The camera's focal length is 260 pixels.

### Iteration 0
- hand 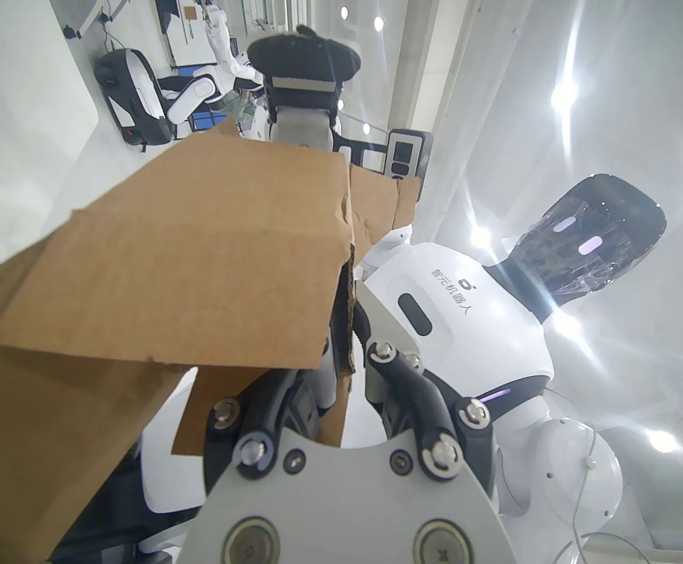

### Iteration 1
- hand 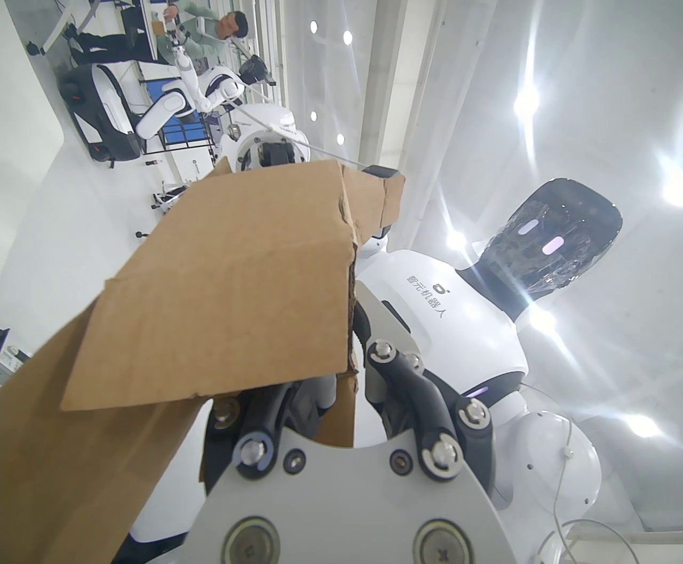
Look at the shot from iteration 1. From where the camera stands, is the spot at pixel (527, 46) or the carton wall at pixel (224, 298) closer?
The carton wall at pixel (224, 298) is closest.
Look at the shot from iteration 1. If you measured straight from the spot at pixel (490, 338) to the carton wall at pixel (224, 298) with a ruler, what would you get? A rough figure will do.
367 mm
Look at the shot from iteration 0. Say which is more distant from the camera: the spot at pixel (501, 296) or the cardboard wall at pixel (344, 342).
The farther one is the spot at pixel (501, 296).
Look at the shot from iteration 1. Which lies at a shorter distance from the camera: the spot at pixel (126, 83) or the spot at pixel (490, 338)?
Should be the spot at pixel (490, 338).
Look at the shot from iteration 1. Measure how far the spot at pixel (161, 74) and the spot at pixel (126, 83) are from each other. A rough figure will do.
The distance is about 1091 mm.
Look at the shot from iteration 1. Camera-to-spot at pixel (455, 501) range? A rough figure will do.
Roughly 50 mm.
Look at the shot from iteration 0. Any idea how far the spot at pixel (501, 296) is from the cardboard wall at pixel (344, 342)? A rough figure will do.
337 mm
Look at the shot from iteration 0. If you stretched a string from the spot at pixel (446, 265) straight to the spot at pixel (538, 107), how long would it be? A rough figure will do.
It comes to 4763 mm.
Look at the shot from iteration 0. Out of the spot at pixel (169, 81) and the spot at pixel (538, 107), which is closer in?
The nearer one is the spot at pixel (169, 81).
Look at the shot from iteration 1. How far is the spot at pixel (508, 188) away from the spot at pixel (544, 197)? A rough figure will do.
My estimate is 4542 mm.
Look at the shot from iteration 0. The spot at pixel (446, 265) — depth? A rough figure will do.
That's 382 mm.
